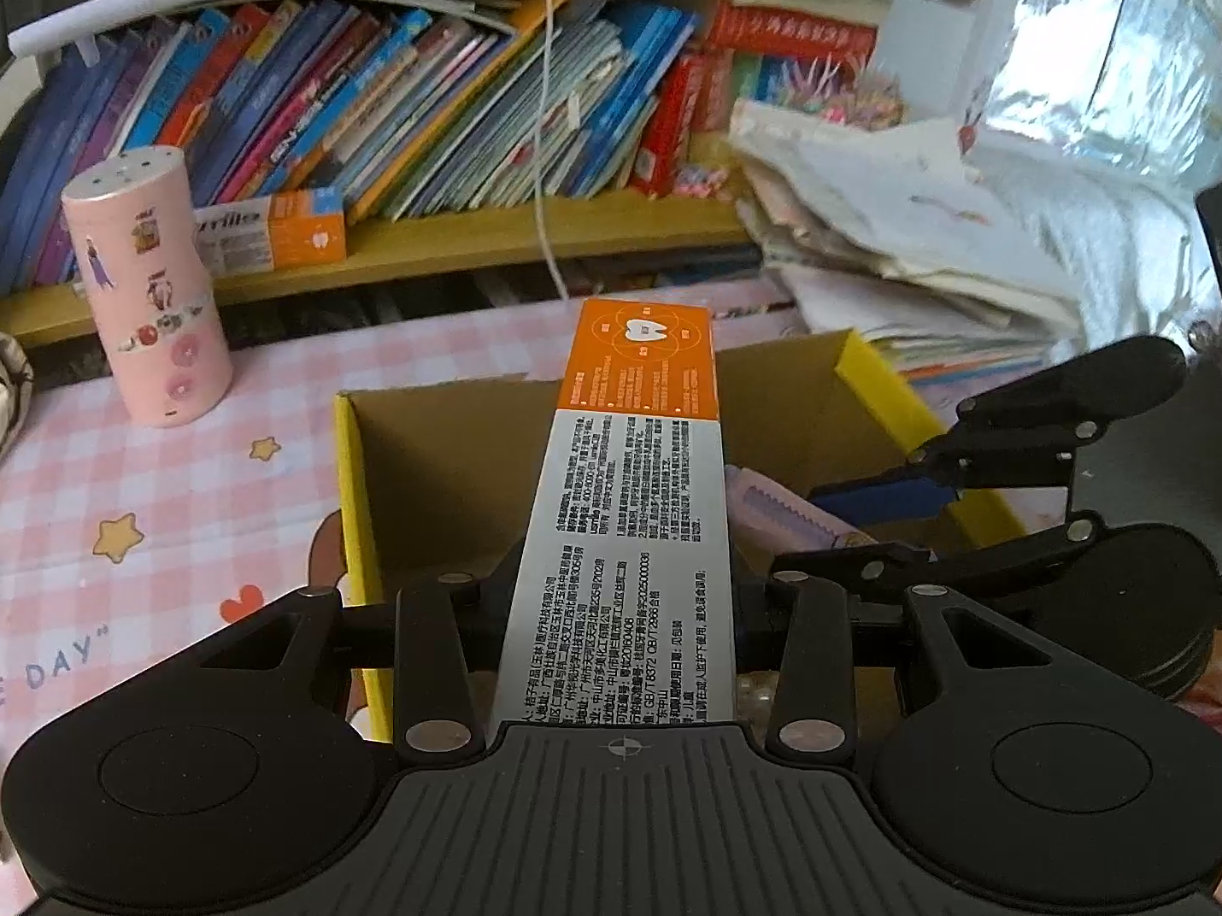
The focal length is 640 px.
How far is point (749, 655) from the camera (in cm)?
9.8
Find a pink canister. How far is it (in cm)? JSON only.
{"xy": [148, 310], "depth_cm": 29.0}
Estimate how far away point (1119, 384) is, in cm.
15.6
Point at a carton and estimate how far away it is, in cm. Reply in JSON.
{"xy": [626, 532], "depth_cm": 11.7}
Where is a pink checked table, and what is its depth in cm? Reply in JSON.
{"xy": [156, 490], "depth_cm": 30.3}
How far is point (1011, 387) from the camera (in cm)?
19.2
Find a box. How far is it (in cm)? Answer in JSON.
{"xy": [353, 490], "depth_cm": 19.5}
